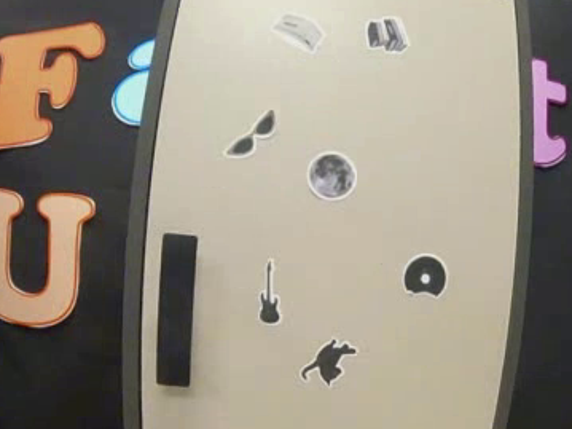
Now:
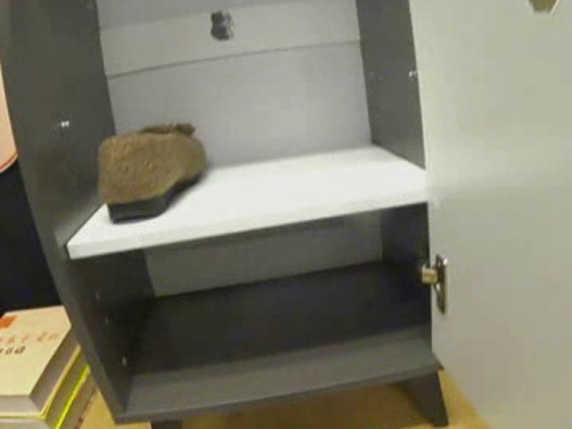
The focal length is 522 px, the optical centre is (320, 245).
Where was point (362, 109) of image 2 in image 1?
hidden
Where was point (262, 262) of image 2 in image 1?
out of view
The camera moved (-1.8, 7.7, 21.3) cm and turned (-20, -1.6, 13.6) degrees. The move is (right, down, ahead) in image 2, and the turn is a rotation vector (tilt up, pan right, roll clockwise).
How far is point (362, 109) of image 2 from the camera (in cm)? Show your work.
Match in image 1: hidden, so can't triangulate
Estimated depth ≈ 67.6 cm
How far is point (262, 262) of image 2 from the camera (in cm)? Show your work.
Match in image 1: out of view, so can't triangulate
Estimated depth ≈ 71.5 cm
